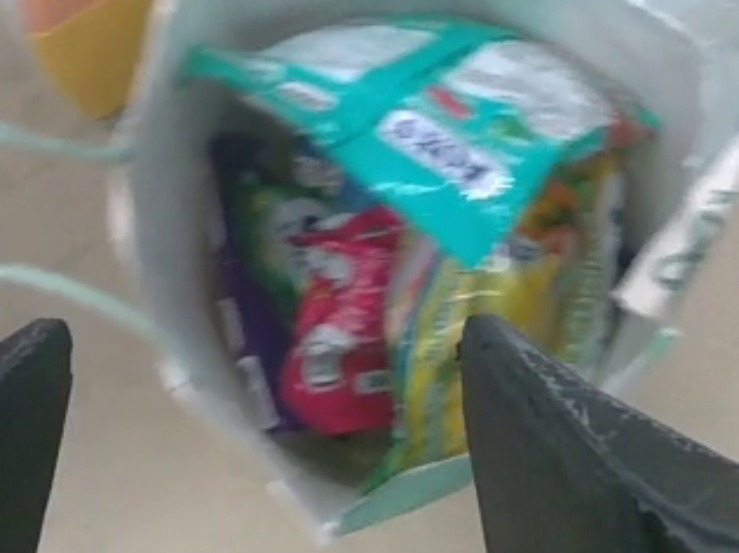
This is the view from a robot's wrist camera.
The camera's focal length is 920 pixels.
Is the gap between the camera and the surface at 423,141 smaller than 0.17 metres?
[A] No [B] Yes
[A]
I want to know how far the surface at 545,331 is from the camera.
[A] 0.766 metres [B] 0.358 metres
[B]
what depth is the surface at 622,209 at
[A] 0.059 metres [B] 0.392 metres [C] 0.111 metres [D] 0.209 metres
[B]
Camera distance of the surface at 505,343?
[A] 0.128 metres [B] 0.074 metres
[A]
Camera-to-surface at 385,378 range?
[A] 0.347 metres [B] 0.929 metres [C] 0.568 metres
[A]
I need the actual distance from the surface at 423,141 to the surface at 505,343, not the on-screen one.
[A] 0.352 metres [B] 0.163 metres
[B]
closest to cam between the surface at 3,495 and the surface at 606,71?
[A] the surface at 606,71 [B] the surface at 3,495
[B]
Calculate the distance from the surface at 606,71 to the surface at 3,495.
[A] 1.099 metres [B] 0.310 metres [C] 0.584 metres
[B]
